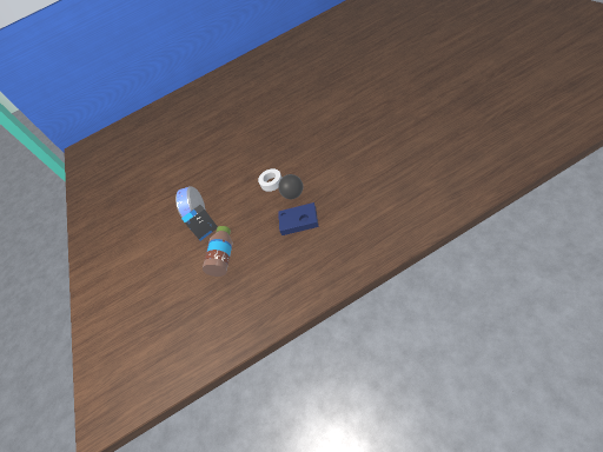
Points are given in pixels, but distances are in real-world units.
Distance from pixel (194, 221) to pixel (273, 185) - 0.201 m
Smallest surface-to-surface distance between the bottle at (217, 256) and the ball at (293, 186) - 0.138 m
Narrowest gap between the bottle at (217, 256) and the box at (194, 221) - 0.032 m
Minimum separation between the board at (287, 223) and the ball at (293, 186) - 0.027 m
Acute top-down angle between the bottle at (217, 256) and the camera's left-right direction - 87 deg
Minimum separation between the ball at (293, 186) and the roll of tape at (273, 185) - 0.025 m
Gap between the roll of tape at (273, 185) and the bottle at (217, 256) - 0.138 m
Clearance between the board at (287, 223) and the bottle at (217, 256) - 0.107 m
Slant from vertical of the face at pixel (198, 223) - 1 deg
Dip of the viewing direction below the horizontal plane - 50 deg
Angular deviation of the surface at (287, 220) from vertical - 88 deg
